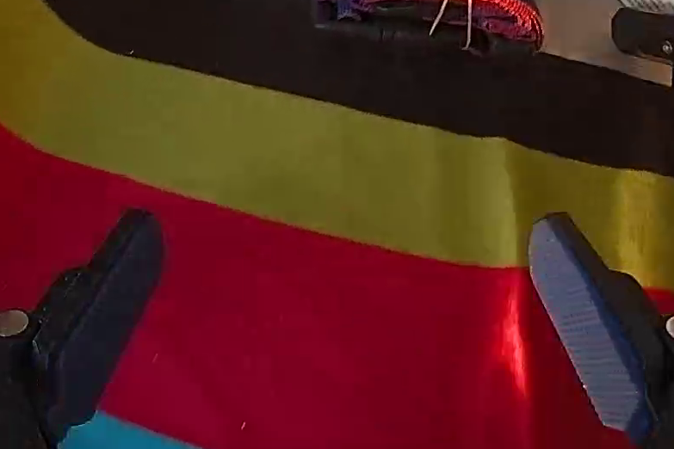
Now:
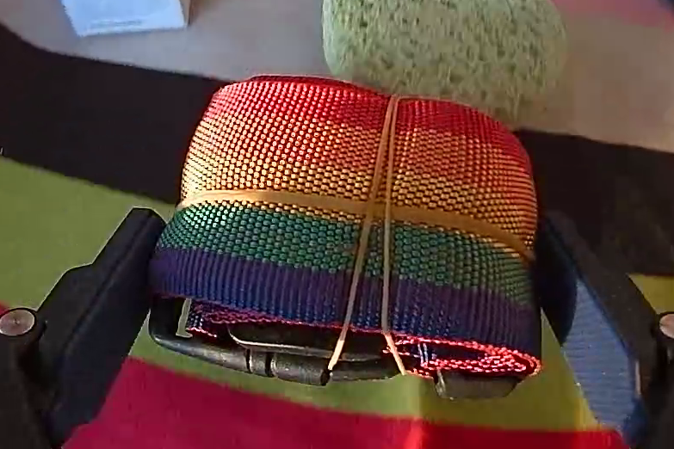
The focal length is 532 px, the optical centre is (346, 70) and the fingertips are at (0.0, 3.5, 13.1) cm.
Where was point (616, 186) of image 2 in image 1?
[649, 113]
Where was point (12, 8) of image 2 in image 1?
out of view
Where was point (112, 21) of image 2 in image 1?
out of view
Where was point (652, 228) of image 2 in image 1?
out of view
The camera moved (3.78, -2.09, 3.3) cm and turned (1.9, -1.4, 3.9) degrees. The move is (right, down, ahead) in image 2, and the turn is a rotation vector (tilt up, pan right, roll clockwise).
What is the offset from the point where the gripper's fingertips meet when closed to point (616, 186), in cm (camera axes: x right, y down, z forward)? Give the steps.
Match in image 1: (649, 113)
Lens distortion: too large to triangulate
Depth by eye ≈ 14.0 cm
Right of the camera ≈ 8.0 cm
Down from the camera ≈ 3.4 cm
Offset = (right, down, depth) − fingertips = (8.0, 3.4, 14.0) − (0.0, 3.5, 13.1) = (8.0, -0.1, 0.9) cm
Is that point where the fingertips would close? no
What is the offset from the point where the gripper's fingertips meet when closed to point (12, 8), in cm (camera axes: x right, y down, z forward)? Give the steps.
Match in image 1: out of view, so can't triangulate
Depth by eye ≈ 15.7 cm
Right of the camera ≈ -11.5 cm
Down from the camera ≈ -2.2 cm
Offset = (right, down, depth) − fingertips = (-11.5, -2.2, 15.7) − (0.0, 3.5, 13.1) = (-11.5, -5.7, 2.6) cm
Is that point where the fingertips would close? no
